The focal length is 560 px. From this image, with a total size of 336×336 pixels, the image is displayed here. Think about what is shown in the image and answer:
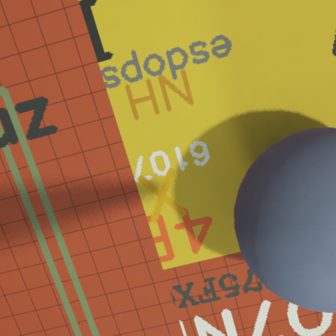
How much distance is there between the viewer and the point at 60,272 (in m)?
0.255

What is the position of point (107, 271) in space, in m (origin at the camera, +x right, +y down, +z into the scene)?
(-0.027, 0.047, 0.255)

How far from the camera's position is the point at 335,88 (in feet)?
0.741

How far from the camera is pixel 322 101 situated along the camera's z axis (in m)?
0.228

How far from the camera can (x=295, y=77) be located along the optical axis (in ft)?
0.736

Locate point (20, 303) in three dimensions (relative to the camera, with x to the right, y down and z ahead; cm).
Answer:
(-6.9, 6.3, 26.1)

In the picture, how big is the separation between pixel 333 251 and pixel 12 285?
15.0 cm

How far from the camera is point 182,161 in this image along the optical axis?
0.776 ft

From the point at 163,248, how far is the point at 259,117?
7.2cm

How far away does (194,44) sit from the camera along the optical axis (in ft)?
0.722

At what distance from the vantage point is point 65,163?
237 mm

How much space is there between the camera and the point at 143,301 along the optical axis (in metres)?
0.260

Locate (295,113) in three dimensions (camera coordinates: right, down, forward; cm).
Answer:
(5.2, -2.2, 22.9)

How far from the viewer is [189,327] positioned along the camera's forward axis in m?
0.265
